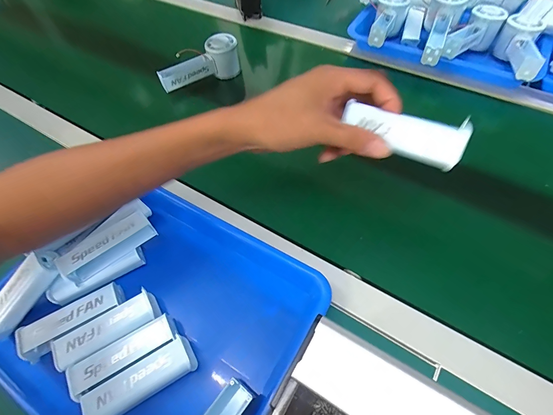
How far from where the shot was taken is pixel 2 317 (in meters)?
0.324

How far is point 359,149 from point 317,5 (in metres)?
0.610

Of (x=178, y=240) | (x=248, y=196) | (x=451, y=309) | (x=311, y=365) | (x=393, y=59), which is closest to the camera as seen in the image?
(x=311, y=365)

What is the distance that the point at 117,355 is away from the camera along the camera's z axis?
0.987ft

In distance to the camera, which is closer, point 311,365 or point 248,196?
point 311,365

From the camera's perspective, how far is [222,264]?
374 millimetres

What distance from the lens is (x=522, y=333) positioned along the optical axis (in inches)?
17.43

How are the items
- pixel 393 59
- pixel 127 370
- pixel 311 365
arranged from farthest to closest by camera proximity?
pixel 393 59, pixel 127 370, pixel 311 365

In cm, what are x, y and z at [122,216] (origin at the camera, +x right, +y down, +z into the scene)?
(-18.4, 1.1, 36.6)

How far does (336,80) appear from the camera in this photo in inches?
10.38

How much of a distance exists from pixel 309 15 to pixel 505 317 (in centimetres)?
71.7

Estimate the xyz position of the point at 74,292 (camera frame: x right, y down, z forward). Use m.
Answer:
(-0.227, 0.096, 0.345)

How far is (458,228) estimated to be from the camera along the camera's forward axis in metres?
0.499

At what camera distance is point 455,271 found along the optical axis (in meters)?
0.498

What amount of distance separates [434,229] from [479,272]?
9.1cm

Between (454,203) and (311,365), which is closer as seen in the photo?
(311,365)

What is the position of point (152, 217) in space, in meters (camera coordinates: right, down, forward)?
(-0.161, 0.013, 0.400)

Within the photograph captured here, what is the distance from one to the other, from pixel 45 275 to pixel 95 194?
0.457 ft

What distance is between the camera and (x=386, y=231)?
0.519 meters

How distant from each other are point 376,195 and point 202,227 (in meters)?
0.289

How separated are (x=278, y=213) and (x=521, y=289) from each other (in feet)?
1.240

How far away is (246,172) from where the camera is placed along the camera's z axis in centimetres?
41.8

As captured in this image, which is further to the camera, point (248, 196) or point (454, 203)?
point (454, 203)
